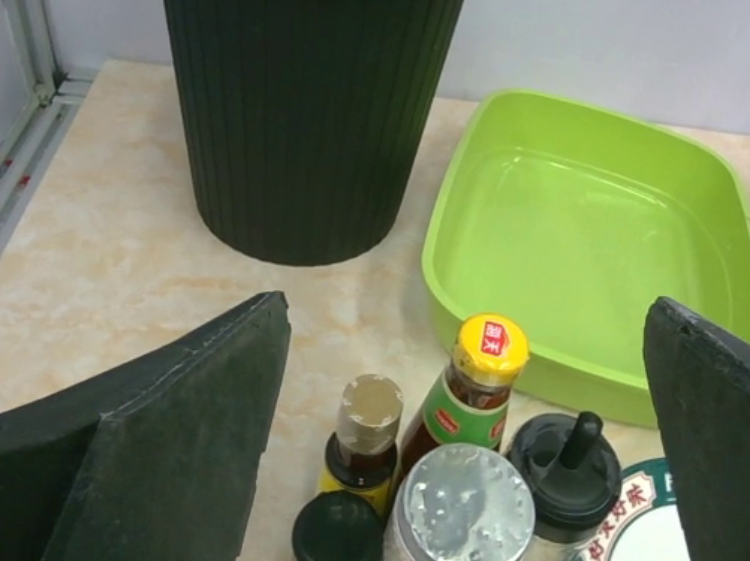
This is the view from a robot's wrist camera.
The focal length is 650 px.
**In this photo, would you say the metal-lidded jar at (460, 528) is down or up from the yellow-capped sauce bottle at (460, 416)?
Options: up | down**
down

**Vertically in the image, from the metal-lidded jar at (460, 528) to the gold cap at (490, 349): up or down?
Options: down | up**
up

**With fingers that open to 1.7 centimeters, is the gold cap at (490, 349) too wide for the gripper to close around it?
Options: Yes | No**
Yes

**Tell me the move, in the camera's own directions (left/right, up/down, forward/back), that brings the metal-lidded jar at (460, 528) to where the black-lidded jar at (562, 454) is.
Options: left by 5.2 centimeters, up by 0.6 centimeters, forward by 7.1 centimeters | right by 5.2 centimeters, up by 0.6 centimeters, forward by 7.1 centimeters**
right by 5.2 centimeters, up by 0.6 centimeters, forward by 7.1 centimeters

